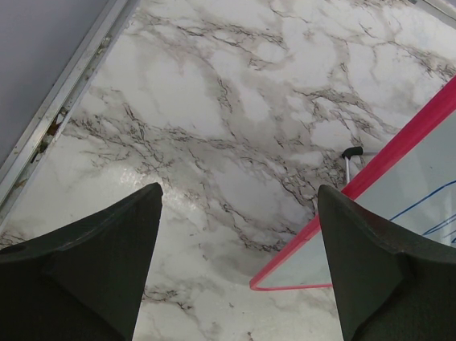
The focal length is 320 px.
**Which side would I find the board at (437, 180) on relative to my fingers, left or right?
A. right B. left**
A

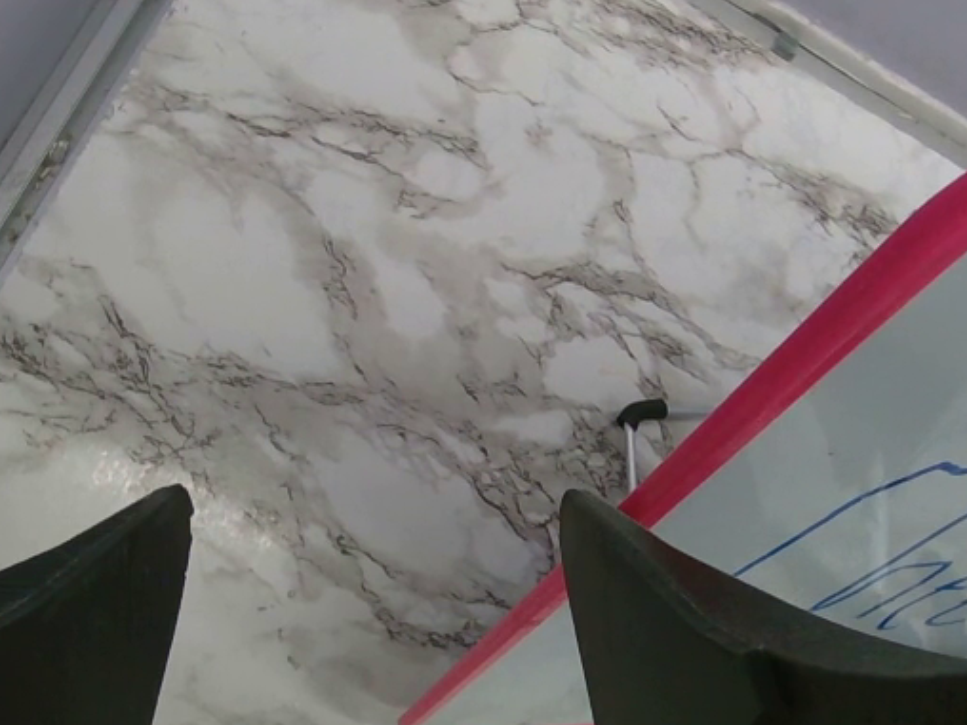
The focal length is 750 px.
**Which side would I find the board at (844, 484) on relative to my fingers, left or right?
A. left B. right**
B

